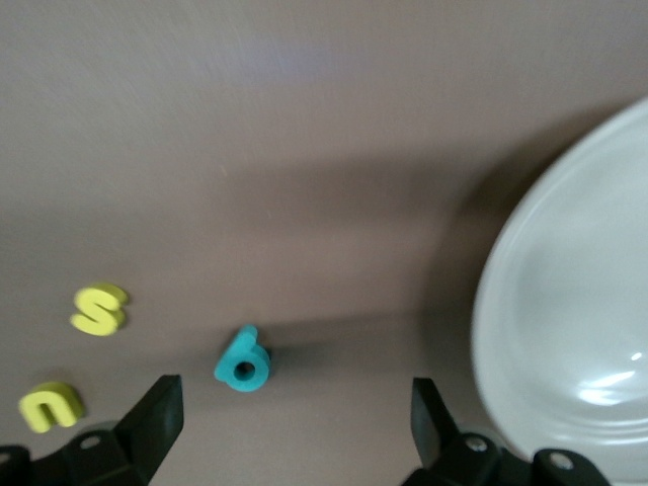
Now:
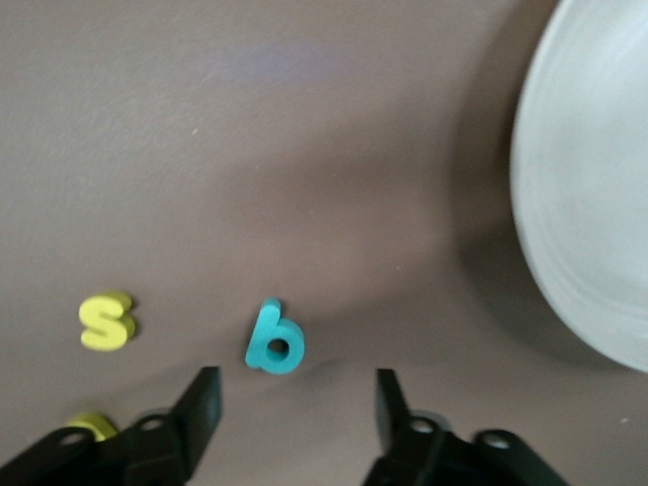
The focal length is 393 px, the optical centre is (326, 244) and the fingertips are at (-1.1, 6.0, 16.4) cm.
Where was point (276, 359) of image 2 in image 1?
[240, 378]
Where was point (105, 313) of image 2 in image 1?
[100, 304]
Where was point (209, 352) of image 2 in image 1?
[184, 354]
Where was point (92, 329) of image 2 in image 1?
[84, 314]
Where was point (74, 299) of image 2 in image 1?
[74, 282]
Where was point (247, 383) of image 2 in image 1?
[212, 392]
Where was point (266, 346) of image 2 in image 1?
[235, 366]
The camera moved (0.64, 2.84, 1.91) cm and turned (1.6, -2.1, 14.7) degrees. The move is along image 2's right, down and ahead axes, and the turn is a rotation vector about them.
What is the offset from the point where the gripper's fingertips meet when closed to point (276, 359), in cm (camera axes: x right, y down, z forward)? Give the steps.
Same point in image 1: (240, 378)
Lens distortion: small
Corrected for the turn = (240, 378) rotated by (-1.6, 2.1, -14.7) degrees = (292, 405)
Shift in y = 405 - 359 = 46 px
Pixels from centre = 405 - 244 = 161 px
Depth = (focal length · move down - pixels from centre · move ahead) / shift = (393 · 2.84 - 161 · 1.91) / 46 = (1116.12 - 307.51) / 46 = 808.61 / 46 = 17.6 cm
Right of the camera = (x - centre x) · depth / focal length = (276 - 326) · 17.6 / 393 = -2.2 cm
Down from the camera = (y - centre y) · depth / focal length = (359 - 244) · 17.6 / 393 = 5.2 cm
Offset = (right, down, depth) - fingertips = (-2.2, 5.2, 17.6) - (-1.1, 6.0, 16.4) = (-1.1, -0.8, 1.2) cm
Would closing now pinch that exact spot? maybe
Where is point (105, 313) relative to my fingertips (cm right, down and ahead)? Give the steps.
Same point in image 1: (100, 304)
Lens distortion: small
Corrected for the turn = (100, 304) rotated by (-1.6, 2.1, -14.7) degrees = (141, 367)
Shift in y = 367 - 313 = 54 px
Pixels from centre = 367 - 244 = 123 px
Depth = (focal length · move down - pixels from centre · move ahead) / shift = (393 · 2.84 - 123 · 1.91) / 54 = (1116.12 - 234.93) / 54 = 881.19 / 54 = 16.3 cm
Right of the camera = (x - centre x) · depth / focal length = (105 - 326) · 16.3 / 393 = -9.2 cm
Down from the camera = (y - centre y) · depth / focal length = (313 - 244) · 16.3 / 393 = 2.9 cm
Offset = (right, down, depth) - fingertips = (-9.2, 2.9, 16.3) - (-1.1, 6.0, 16.4) = (-8.1, -3.1, -0.1) cm
Would closing now pinch that exact spot? no
